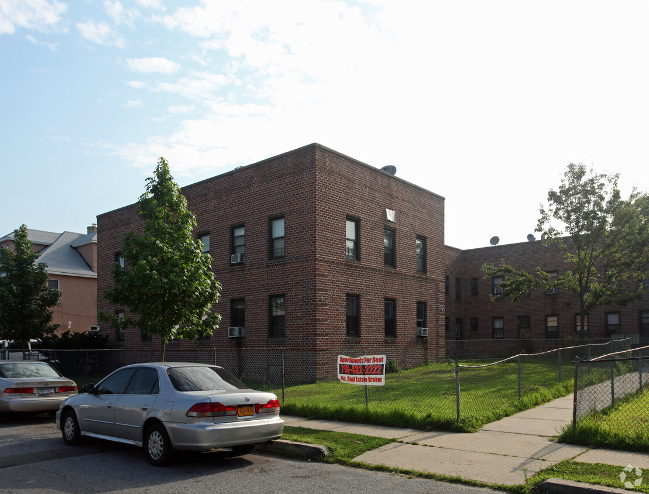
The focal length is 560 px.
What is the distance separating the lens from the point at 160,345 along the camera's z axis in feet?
79.2

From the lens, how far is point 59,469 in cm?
768

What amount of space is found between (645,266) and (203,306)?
24.8 metres

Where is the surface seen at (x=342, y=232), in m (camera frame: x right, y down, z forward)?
(0.64, -0.53, 19.70)

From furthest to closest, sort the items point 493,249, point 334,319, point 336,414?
point 493,249
point 334,319
point 336,414

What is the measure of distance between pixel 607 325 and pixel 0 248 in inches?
1243

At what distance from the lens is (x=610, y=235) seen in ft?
90.3

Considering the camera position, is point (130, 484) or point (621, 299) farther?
point (621, 299)

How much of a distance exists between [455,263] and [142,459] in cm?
3340

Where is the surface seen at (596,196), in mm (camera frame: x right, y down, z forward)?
(13149, -2418, 27016)

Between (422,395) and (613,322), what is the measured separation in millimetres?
23836

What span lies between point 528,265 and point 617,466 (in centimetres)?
3103

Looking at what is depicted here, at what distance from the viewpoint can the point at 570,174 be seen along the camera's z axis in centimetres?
2756

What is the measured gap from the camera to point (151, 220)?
13.3 meters

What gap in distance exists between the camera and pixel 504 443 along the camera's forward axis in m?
8.57

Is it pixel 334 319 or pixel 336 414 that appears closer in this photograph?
pixel 336 414

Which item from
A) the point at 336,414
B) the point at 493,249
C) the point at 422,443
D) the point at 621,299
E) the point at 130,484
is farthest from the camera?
the point at 493,249

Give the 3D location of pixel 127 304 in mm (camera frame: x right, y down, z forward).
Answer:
(-4613, 1335, 13078)

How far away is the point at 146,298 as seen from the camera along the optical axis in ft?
42.1

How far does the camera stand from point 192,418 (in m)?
7.52

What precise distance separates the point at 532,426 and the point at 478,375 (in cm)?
930

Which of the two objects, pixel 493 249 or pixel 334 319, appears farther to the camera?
pixel 493 249

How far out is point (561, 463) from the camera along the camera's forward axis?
714cm
